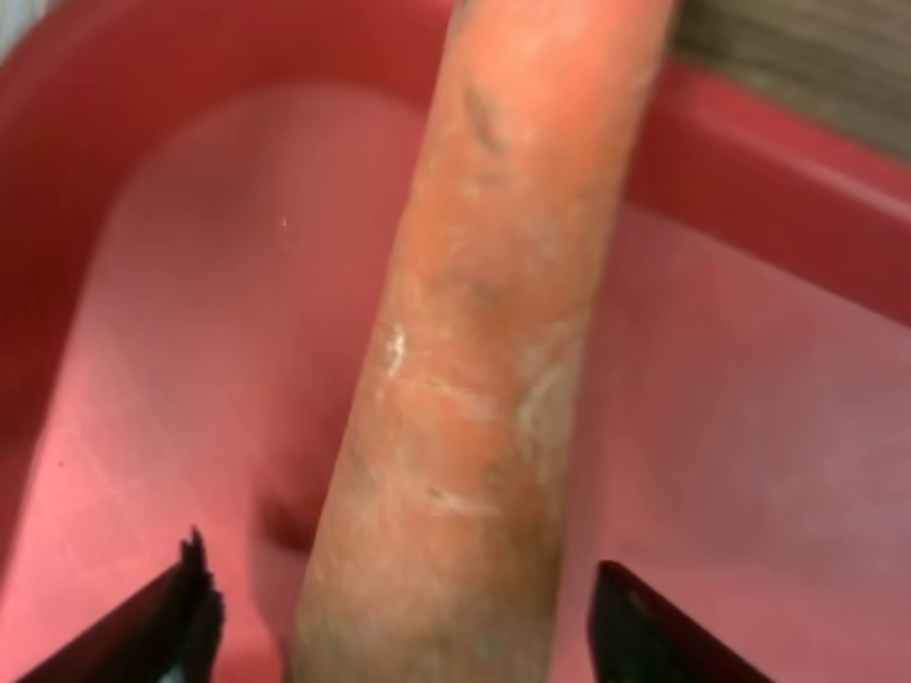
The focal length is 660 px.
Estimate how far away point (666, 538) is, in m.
0.11
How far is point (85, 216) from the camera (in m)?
0.10
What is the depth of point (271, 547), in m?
0.11
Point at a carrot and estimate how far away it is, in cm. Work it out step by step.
Pixel: (432, 581)
Edges: (374, 340), (578, 379)
Span in pixels = sqrt((578 - 374)^2 + (379 - 340)^2) = 208 px
True span: about 2.4 cm
Distance = focal length * true span / span in pixels = 660 * 2.4 / 208 = 7.6 cm
